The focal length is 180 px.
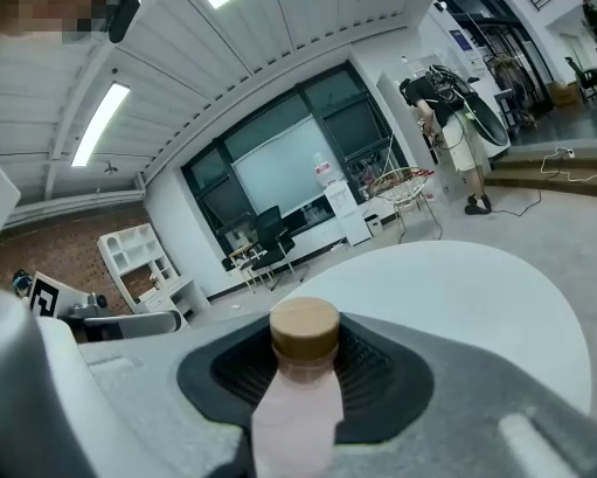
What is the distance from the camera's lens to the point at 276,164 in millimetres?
2732

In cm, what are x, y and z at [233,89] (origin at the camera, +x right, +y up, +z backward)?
(-102.9, 223.4, -207.7)

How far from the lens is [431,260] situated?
11.35 inches

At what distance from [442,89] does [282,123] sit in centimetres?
232.9

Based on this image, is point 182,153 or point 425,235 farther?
point 182,153

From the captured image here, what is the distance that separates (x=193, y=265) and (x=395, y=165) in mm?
4021

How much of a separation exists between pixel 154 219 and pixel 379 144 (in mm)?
4376

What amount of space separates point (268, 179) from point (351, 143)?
1.463 m

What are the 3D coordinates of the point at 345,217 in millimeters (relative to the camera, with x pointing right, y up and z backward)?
(589, 263, -2163)

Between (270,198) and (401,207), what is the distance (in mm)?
2047

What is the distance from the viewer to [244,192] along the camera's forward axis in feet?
9.581

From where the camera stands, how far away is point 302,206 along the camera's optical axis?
284.9cm

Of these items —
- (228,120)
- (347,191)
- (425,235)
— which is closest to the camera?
(425,235)

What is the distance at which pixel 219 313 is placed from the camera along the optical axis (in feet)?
8.191

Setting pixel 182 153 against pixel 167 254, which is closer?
pixel 182 153

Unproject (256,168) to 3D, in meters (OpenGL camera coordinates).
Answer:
(-0.719, 1.172, -2.807)

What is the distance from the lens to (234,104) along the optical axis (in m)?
2.145

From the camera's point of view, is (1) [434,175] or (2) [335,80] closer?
(1) [434,175]

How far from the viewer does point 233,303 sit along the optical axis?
8.610 ft

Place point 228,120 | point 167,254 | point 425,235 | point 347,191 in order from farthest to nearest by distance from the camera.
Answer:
point 167,254 → point 228,120 → point 347,191 → point 425,235

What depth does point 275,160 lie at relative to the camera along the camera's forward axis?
107.07 inches

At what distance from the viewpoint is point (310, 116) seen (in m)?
2.435

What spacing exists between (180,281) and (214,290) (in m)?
0.673
